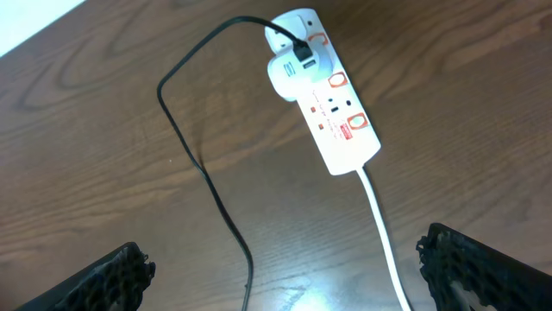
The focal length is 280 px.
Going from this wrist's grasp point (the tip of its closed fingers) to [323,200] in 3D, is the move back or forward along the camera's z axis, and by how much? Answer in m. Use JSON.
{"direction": "forward", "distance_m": 0.249}

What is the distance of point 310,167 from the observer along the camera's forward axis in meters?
0.350

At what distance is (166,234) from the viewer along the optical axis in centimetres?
39.5

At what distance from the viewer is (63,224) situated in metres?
0.441

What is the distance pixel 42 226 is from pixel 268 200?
38.5 centimetres

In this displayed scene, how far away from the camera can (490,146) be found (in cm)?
30.3

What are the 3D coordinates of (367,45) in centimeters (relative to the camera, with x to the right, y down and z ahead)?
(11.6, -13.3, 34.1)

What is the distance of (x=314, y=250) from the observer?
34.4 cm

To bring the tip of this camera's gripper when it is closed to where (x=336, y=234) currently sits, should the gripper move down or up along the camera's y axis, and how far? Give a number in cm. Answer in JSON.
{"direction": "down", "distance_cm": 6.2}

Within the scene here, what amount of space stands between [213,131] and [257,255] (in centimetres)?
17.4

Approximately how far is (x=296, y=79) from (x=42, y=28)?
1.528 ft

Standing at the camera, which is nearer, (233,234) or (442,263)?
(442,263)

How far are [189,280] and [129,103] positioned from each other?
272 millimetres

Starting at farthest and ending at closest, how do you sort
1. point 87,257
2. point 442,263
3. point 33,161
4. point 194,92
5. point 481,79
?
point 33,161
point 87,257
point 194,92
point 481,79
point 442,263

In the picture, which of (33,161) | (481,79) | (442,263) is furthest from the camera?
(33,161)

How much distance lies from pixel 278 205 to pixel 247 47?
21.4 cm

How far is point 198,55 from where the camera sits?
0.395 metres

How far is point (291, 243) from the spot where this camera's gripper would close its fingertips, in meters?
0.269

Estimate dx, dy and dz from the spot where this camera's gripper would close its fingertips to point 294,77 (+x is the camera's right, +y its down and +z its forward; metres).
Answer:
(0.023, -0.118, 0.208)

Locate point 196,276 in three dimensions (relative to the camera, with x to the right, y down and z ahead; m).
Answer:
(-0.106, 0.167, 0.382)

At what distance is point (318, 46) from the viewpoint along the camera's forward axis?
30.1 cm

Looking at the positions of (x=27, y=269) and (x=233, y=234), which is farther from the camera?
(x=27, y=269)

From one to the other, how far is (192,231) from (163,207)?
56 millimetres

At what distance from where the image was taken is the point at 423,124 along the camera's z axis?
32.0cm

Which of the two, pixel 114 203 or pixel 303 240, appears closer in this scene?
pixel 303 240

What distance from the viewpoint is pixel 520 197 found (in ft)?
0.965

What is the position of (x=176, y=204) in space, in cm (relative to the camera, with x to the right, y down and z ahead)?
(-13.6, 7.1, 39.3)
